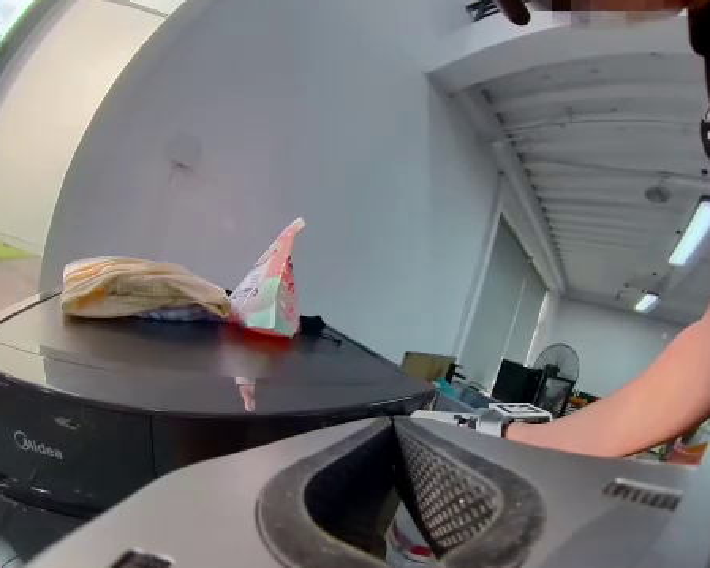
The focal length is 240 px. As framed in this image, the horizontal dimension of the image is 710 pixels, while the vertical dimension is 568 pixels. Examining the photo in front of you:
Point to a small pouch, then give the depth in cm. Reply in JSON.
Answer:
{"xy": [269, 288], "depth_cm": 42.3}

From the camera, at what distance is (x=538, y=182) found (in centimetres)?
198.4

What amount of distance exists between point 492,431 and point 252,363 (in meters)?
0.304

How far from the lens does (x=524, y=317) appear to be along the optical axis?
320.3cm

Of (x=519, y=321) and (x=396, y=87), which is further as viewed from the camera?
(x=519, y=321)

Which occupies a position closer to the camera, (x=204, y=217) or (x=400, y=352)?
(x=204, y=217)

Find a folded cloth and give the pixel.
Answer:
(144, 288)

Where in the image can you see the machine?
(127, 382)

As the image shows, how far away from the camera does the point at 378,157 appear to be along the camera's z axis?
3.720ft

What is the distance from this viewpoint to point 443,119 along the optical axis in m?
1.351

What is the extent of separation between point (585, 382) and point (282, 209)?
17.764ft

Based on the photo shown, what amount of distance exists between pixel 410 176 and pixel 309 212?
2.112 ft

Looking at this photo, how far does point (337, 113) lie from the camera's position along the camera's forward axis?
0.974 meters

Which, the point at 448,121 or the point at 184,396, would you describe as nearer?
the point at 184,396

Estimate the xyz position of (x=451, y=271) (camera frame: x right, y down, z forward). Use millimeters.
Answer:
(693, -101, 1631)

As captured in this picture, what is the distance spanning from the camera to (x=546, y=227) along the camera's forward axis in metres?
2.547

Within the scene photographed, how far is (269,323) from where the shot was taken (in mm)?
389

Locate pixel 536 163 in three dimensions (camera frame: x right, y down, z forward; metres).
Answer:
(1.666, -1.203, 1.763)

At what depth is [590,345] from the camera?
311.4cm

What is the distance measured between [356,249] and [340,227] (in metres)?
0.133
